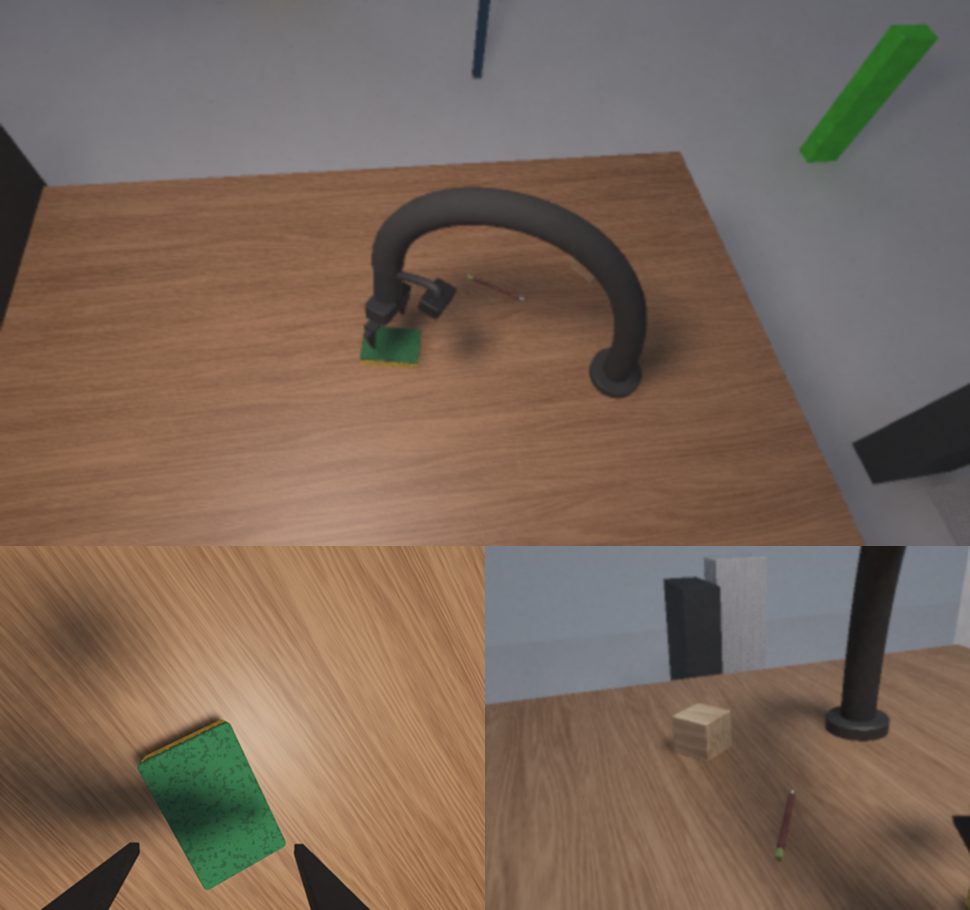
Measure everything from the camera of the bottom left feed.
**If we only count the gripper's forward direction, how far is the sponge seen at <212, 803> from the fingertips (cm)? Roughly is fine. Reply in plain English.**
In the gripper's forward direction, the gap from the tips to the sponge seen at <212, 803> measures 4 cm.

